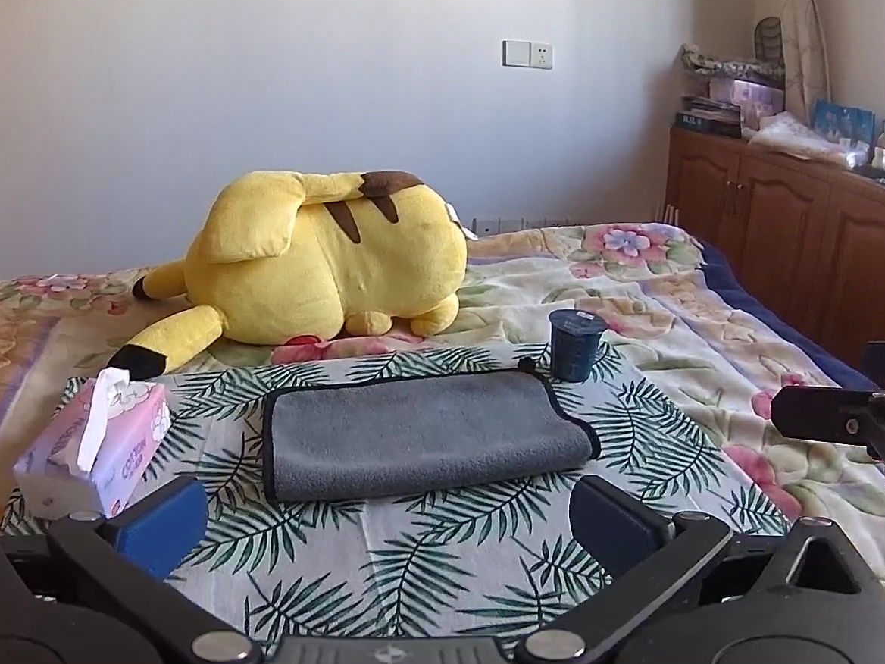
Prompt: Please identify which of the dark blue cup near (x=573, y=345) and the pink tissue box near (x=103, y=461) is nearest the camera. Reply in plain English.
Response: Between the dark blue cup near (x=573, y=345) and the pink tissue box near (x=103, y=461), the one closer to the camera is the pink tissue box.

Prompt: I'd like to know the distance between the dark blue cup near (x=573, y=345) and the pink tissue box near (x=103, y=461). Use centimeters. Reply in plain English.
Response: The pink tissue box near (x=103, y=461) lies at a distance from the dark blue cup near (x=573, y=345) of about 47.7 cm.

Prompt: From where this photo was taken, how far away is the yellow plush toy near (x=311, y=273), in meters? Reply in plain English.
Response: Along the camera's viewing axis, the yellow plush toy near (x=311, y=273) is 0.705 m out.

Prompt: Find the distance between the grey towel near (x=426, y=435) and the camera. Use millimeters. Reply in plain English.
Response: In camera coordinates, the grey towel near (x=426, y=435) has a depth of 508 mm.

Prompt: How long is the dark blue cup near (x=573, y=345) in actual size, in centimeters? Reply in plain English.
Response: The maximum extent of the dark blue cup near (x=573, y=345) is roughly 8.2 cm.

